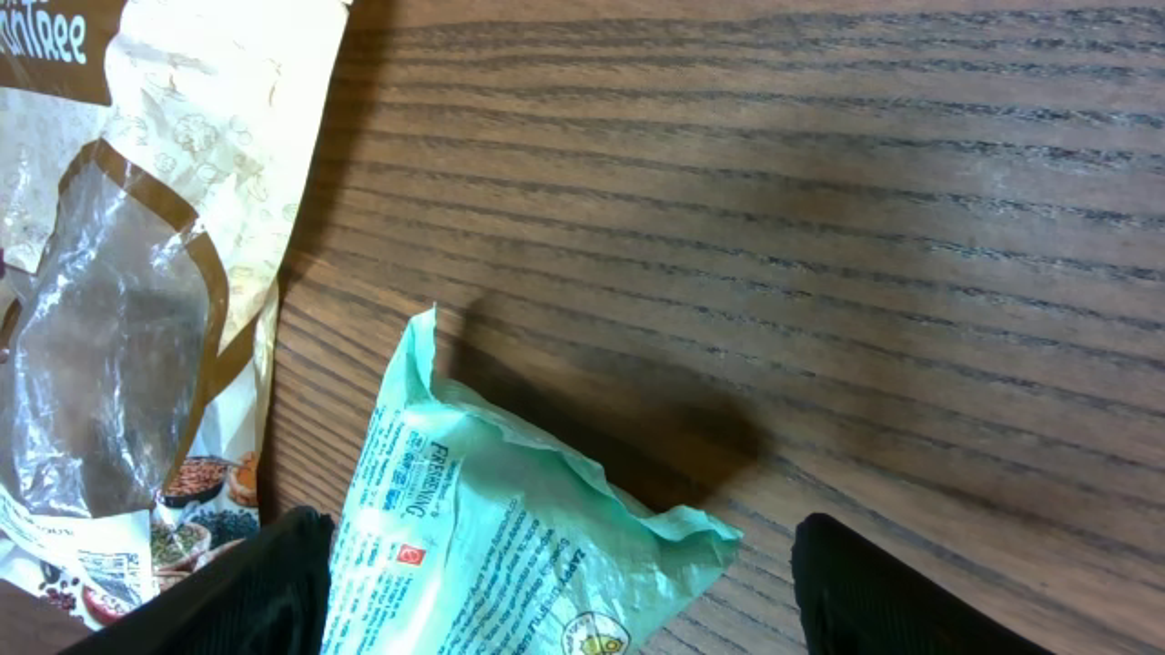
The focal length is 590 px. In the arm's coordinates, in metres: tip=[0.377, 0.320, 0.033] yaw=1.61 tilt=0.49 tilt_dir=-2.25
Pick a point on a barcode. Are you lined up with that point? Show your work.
Barcode: pixel (111, 566)
Where the gripper would land: (601, 511)
Offset right in the picture ≈ -0.132 m
Offset up in the picture ≈ -0.035 m
Picture right, in the arm's axes = (cos(yaw), sin(yaw)) = (cos(1.61), sin(1.61)) = (-0.039, 0.999)
Picture up, in the arm's axes = (-sin(yaw), cos(yaw)) = (-0.999, -0.039)
Move = offset right × picture right + offset up × picture up = -0.132 × (-0.039, 0.999) + (-0.035) × (-0.999, -0.039) = (0.040, -0.131) m
New position = tip + move = (0.377, 0.320) + (0.040, -0.131) = (0.417, 0.189) m
Length of the move = √(0.040² + (-0.131)²) = 0.137 m
Lined up (within 0.02 m)? 0.137 ≥ 0.02, so no
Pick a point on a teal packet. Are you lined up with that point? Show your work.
Teal packet: pixel (503, 557)
Where the gripper would land: (601, 511)
Offset right in the picture ≈ -0.018 m
Offset up in the picture ≈ -0.011 m
Picture right, in the arm's axes = (cos(yaw), sin(yaw)) = (cos(1.61), sin(1.61)) = (-0.039, 0.999)
Picture up, in the arm's axes = (-sin(yaw), cos(yaw)) = (-0.999, -0.039)
Move = offset right × picture right + offset up × picture up = -0.018 × (-0.039, 0.999) + (-0.011) × (-0.999, -0.039) = (0.012, -0.018) m
New position = tip + move = (0.377, 0.320) + (0.012, -0.018) = (0.389, 0.302) m
Length of the move = √(0.012² + (-0.018)²) = 0.022 m
Lined up (within 0.02 m)? 0.022 ≥ 0.02, so no
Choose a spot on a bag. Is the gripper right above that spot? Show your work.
Bag: pixel (164, 99)
Where the gripper would land: (601, 511)
Offset right in the picture ≈ -0.096 m
Offset up in the picture ≈ 0.079 m
Picture right, in the arm's axes = (cos(yaw), sin(yaw)) = (cos(1.61), sin(1.61)) = (-0.039, 0.999)
Picture up, in the arm's axes = (-sin(yaw), cos(yaw)) = (-0.999, -0.039)
Move = offset right × picture right + offset up × picture up = -0.096 × (-0.039, 0.999) + 0.079 × (-0.999, -0.039) = (-0.075, -0.099) m
New position = tip + move = (0.377, 0.320) + (-0.075, -0.099) = (0.302, 0.221) m
Length of the move = √((-0.075)² + (-0.099)²) = 0.124 m
Lined up (within 0.02 m)? 0.124 ≥ 0.02, so no
